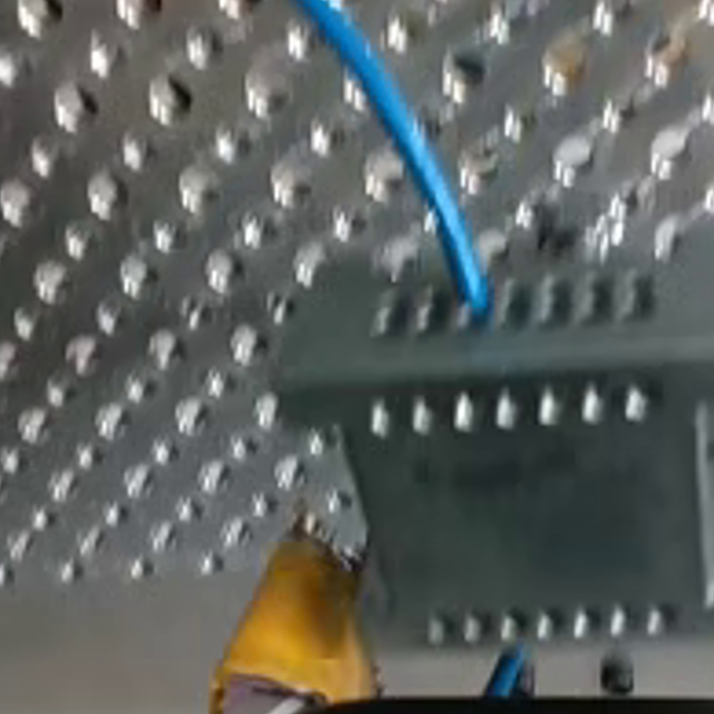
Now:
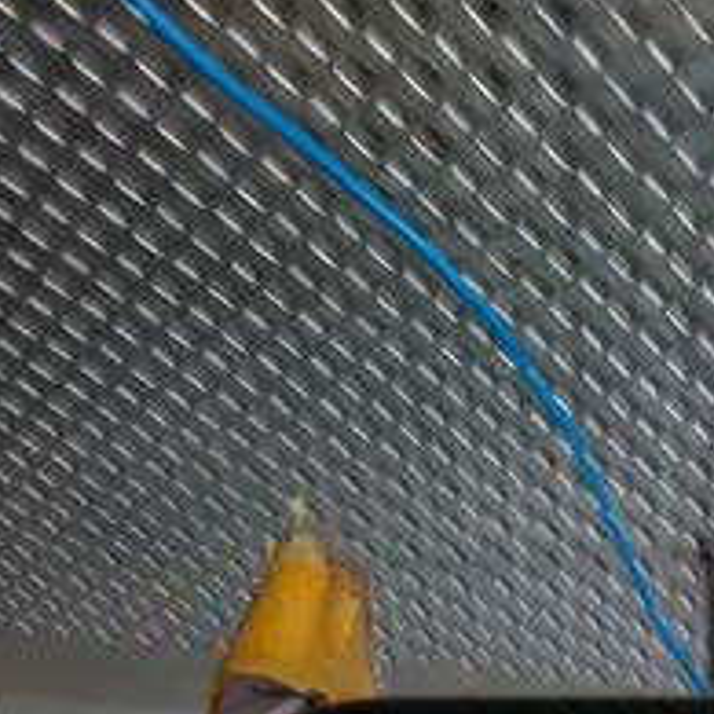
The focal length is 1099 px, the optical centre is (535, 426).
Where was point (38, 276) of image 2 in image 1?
out of view
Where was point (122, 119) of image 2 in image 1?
out of view
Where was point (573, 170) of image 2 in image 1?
out of view
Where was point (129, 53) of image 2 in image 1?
out of view
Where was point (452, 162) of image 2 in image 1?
out of view
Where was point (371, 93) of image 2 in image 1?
out of view
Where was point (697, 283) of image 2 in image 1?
out of view
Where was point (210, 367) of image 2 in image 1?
out of view
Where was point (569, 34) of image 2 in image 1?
out of view
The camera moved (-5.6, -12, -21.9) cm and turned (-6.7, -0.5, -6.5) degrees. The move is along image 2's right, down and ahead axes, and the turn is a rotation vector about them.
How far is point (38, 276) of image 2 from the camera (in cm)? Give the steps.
Match in image 1: out of view, so can't triangulate
Depth ≈ 39.2 cm
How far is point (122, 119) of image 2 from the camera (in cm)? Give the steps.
Match in image 1: out of view, so can't triangulate
Depth ≈ 34.4 cm
